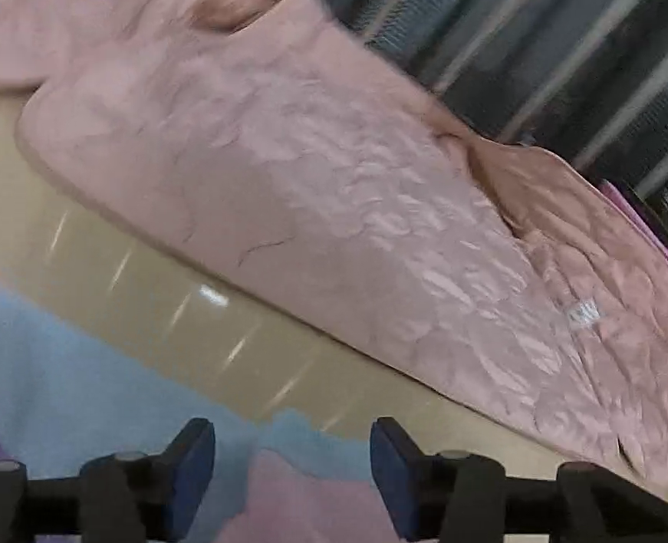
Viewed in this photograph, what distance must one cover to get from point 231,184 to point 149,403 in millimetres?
178

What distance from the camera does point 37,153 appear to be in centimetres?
26.5

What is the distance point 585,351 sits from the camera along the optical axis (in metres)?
0.546

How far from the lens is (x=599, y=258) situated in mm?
697

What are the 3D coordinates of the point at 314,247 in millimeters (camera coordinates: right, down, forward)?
(-13, -15, 366)

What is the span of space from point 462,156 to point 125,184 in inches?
22.75

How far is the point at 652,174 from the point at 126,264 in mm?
911

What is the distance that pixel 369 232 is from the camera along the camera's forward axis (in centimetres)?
43.5

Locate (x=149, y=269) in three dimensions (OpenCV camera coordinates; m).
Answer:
(-0.089, -0.001, 0.267)

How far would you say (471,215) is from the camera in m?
0.636

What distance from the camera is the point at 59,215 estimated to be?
0.253 meters

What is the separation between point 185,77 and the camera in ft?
1.387

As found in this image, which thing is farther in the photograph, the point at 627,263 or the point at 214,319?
the point at 627,263

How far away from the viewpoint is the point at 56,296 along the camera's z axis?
21.9 centimetres

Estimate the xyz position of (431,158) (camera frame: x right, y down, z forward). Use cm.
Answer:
(12.2, -14.1, 70.0)

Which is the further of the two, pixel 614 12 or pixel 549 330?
pixel 614 12

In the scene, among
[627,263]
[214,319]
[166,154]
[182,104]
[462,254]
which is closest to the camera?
[214,319]

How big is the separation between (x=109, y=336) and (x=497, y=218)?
540mm

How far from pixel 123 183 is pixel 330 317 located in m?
0.136

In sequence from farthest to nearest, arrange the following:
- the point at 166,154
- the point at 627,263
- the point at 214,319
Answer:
the point at 627,263 → the point at 166,154 → the point at 214,319

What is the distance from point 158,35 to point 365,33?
0.440 metres

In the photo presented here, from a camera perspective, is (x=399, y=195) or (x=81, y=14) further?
(x=399, y=195)

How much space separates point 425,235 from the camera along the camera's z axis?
50.6 cm
